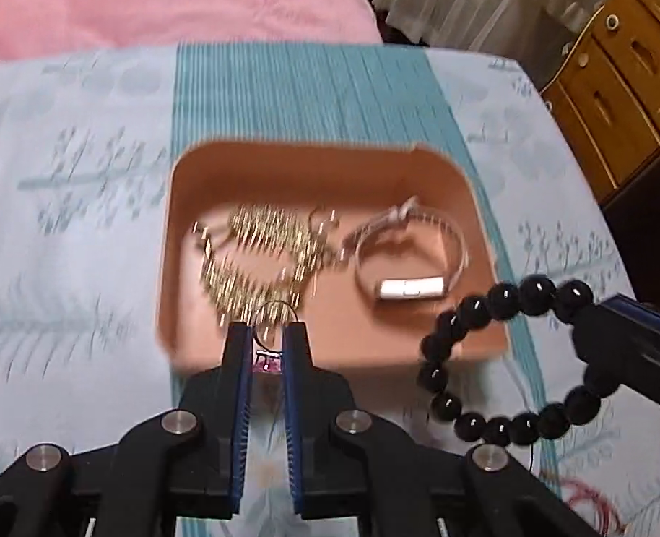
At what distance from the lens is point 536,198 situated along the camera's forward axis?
0.341 metres

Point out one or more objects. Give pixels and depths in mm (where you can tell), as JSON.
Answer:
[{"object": "glossy black bead bracelet", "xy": [505, 360]}, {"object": "ring", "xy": [274, 320]}, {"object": "table", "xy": [6, 266], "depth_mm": 218}]

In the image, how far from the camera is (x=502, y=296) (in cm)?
16.1

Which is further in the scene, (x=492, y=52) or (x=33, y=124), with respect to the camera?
(x=492, y=52)

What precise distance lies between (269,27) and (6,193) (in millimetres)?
436

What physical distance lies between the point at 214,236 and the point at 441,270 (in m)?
0.146

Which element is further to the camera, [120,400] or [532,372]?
[532,372]

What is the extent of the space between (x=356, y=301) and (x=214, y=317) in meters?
0.083

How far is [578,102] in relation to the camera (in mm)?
876

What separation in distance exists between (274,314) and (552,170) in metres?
0.285

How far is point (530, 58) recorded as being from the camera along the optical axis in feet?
3.220

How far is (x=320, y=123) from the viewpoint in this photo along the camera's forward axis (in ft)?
1.045

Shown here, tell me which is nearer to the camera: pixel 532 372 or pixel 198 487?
pixel 198 487

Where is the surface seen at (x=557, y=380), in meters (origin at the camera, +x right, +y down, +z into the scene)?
(0.160, 0.081, 0.276)

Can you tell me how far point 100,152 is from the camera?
266 mm

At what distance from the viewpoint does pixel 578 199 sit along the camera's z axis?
35.5cm

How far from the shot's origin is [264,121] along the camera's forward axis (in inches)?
12.11

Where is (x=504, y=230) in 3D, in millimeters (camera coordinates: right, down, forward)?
(132, -26, 318)
